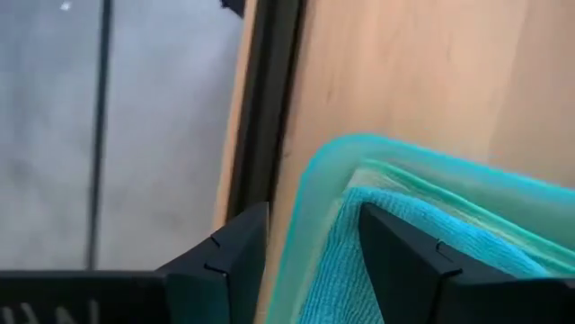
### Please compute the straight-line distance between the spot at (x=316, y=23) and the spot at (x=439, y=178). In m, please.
0.100 meters

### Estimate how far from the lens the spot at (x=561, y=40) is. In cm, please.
12.0 centimeters

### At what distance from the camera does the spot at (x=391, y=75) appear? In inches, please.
5.6 inches

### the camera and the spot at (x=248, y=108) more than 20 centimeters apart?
no

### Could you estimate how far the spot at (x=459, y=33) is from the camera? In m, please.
0.132 meters

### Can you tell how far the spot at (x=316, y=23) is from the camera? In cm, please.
15.4 centimeters

